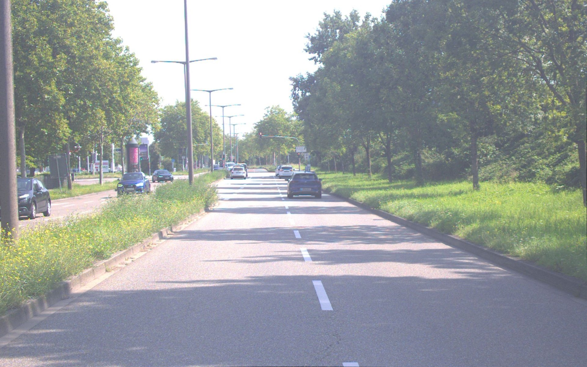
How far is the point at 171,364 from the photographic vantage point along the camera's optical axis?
8250 mm

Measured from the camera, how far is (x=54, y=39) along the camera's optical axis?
63.2 m

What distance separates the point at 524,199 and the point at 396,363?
23538 millimetres

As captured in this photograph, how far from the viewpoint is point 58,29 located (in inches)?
2477

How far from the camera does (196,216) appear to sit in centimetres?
2980

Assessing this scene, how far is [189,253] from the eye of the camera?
743 inches

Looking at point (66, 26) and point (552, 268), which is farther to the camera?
point (66, 26)

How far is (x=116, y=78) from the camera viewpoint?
6831cm

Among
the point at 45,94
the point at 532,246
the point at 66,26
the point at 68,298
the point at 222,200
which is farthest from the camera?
the point at 45,94

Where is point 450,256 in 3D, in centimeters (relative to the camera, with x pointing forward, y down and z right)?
(1837, 134, 278)

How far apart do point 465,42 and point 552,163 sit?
19.1 m

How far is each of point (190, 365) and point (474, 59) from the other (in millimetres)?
17666

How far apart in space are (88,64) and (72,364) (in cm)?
5724

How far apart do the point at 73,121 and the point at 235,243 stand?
52.8m

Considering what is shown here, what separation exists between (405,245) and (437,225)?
168 inches

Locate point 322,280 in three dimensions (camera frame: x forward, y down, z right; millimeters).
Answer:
(14415, 1372, 423)

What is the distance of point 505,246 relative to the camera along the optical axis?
57.4 feet

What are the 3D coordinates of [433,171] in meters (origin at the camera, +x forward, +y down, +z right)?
(67.68, -0.56, 9.13)

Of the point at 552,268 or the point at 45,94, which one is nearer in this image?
the point at 552,268

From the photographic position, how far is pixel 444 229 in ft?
78.2

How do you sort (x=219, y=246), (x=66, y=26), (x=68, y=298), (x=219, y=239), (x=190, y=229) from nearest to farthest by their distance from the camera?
1. (x=68, y=298)
2. (x=219, y=246)
3. (x=219, y=239)
4. (x=190, y=229)
5. (x=66, y=26)

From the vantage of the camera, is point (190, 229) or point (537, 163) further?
point (537, 163)

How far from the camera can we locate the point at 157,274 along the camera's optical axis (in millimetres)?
15128
